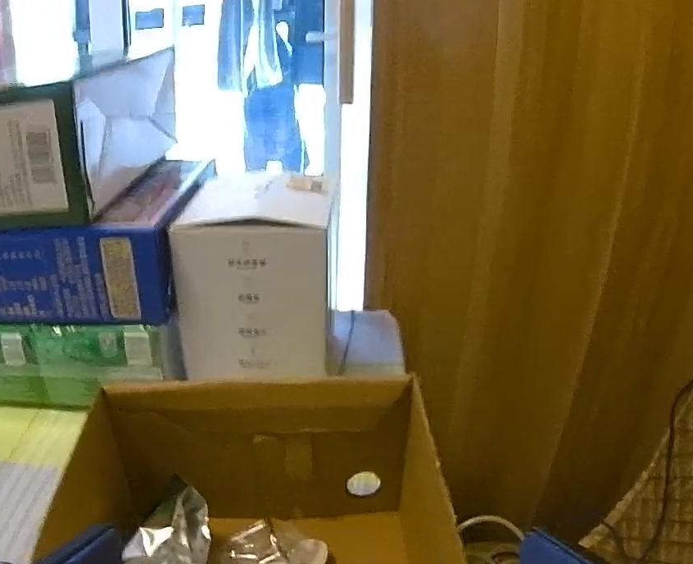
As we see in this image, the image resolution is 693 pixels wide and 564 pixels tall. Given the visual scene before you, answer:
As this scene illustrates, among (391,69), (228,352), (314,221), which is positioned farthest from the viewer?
(391,69)

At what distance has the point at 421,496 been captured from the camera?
1.172 feet

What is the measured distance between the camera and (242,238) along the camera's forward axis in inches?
19.42

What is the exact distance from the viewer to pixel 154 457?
403mm

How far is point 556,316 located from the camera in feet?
2.436

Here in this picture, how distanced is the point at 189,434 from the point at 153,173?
0.315m

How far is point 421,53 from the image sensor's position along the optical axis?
60.3 centimetres

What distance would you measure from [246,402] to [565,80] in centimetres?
48.2

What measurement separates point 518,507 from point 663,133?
1.963ft

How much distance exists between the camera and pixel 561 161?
65.5 centimetres

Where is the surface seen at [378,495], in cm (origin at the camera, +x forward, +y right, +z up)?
(43.9, 2.5, -15.8)

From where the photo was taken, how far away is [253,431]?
398 mm

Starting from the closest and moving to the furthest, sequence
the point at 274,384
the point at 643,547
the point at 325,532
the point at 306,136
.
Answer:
the point at 274,384 → the point at 325,532 → the point at 643,547 → the point at 306,136

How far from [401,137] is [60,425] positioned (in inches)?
17.81

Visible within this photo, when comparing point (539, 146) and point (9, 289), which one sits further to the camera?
point (539, 146)

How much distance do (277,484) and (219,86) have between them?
1879 mm

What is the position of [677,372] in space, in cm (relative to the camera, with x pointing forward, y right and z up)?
(79.2, 48.0, -11.4)

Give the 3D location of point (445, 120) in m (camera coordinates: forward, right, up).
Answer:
(0.634, 0.104, 0.174)

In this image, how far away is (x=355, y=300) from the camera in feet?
2.413

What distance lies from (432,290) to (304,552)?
398mm

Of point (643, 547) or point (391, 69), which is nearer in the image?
point (391, 69)

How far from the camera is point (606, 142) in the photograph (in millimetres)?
645

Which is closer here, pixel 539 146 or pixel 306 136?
pixel 539 146
